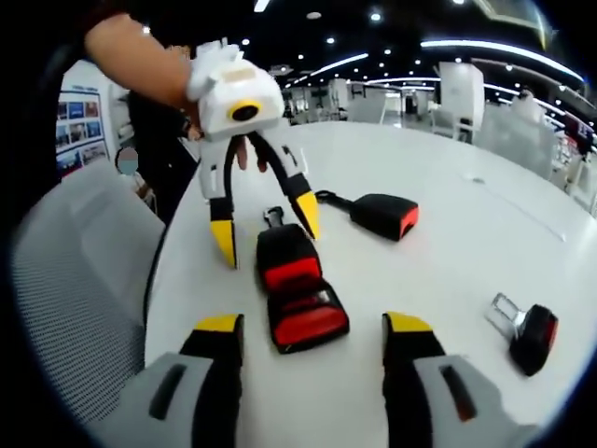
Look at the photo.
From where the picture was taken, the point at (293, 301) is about 4.8 inches away.
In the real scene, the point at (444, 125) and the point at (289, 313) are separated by 125.6 inches, point to point.
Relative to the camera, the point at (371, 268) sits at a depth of 6.7 inches.
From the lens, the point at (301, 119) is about 213.4 inches away.
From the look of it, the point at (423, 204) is 9.7 inches from the camera.
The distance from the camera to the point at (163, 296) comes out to 6.5 inches.
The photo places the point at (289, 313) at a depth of 4.5 inches.
